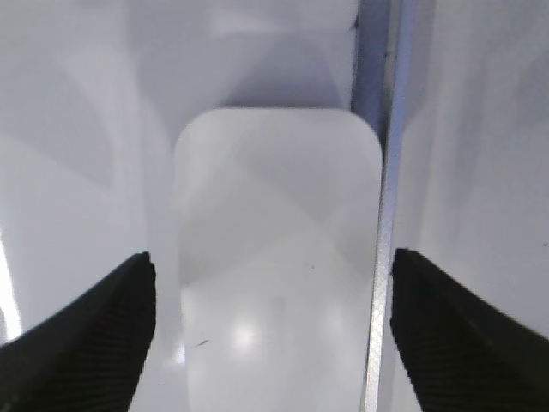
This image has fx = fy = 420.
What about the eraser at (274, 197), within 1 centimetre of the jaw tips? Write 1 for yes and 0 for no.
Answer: 0
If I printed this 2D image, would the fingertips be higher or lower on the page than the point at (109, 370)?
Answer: higher
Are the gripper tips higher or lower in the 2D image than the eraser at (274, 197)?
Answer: lower
